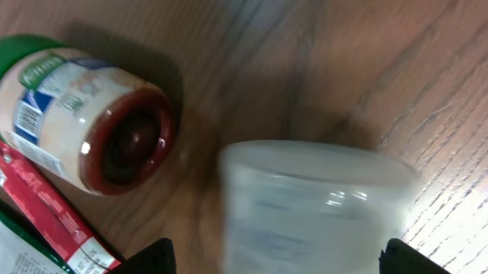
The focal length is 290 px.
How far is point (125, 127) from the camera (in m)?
0.145
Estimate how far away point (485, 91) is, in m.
0.137
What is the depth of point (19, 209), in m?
0.238
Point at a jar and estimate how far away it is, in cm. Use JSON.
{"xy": [82, 115], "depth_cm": 12.6}
